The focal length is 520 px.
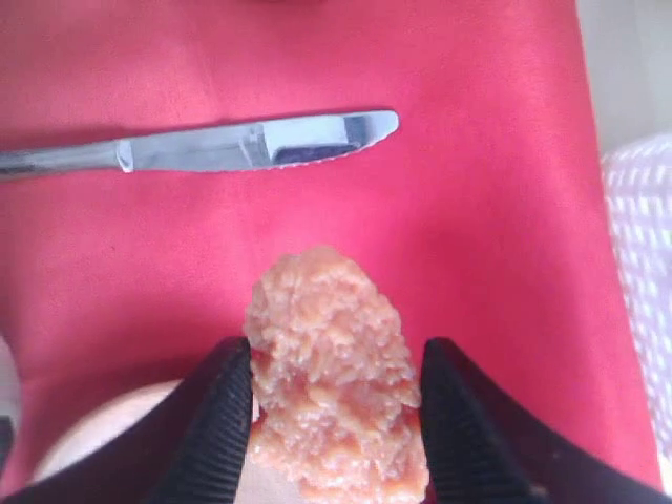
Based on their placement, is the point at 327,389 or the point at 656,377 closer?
the point at 327,389

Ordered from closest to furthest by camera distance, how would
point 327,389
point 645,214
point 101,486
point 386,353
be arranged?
point 101,486 < point 327,389 < point 386,353 < point 645,214

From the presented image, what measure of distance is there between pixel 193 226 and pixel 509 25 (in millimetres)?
132

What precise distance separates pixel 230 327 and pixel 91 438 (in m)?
0.064

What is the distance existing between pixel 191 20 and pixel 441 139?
0.098 metres

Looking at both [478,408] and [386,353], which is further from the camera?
[386,353]

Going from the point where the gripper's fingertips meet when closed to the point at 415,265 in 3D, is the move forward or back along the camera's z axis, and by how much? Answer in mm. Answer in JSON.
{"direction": "forward", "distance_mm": 72}

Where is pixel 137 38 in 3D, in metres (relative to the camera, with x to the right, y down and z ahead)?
(-0.070, -0.068, 0.185)

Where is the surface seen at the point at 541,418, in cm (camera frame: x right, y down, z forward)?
(7.7, 7.0, 19.5)

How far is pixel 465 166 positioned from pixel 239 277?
9.3 cm

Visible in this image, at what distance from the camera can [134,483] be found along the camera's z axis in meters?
0.066

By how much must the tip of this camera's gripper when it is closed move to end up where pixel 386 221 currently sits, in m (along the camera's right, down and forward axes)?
(0.018, -0.038, 0.070)

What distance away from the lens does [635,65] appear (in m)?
0.184

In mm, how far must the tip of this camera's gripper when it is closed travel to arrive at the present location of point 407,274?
79

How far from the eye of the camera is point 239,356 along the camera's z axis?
4.29 inches

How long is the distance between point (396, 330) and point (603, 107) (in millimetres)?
126

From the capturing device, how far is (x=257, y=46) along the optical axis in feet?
0.604

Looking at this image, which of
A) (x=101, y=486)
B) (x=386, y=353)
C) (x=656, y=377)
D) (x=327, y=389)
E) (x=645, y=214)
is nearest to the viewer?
(x=101, y=486)

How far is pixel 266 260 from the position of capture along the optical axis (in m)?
0.195

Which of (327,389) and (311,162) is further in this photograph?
(311,162)

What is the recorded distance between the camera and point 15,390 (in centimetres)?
18.8

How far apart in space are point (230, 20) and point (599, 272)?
0.512 feet

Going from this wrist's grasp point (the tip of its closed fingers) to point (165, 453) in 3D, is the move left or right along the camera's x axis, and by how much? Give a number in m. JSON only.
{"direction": "left", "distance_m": 0.025}

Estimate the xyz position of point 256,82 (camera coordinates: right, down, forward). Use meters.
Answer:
(-0.028, -0.053, 0.186)

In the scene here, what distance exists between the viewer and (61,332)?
200mm

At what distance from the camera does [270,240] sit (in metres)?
0.194

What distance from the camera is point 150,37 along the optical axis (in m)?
0.185
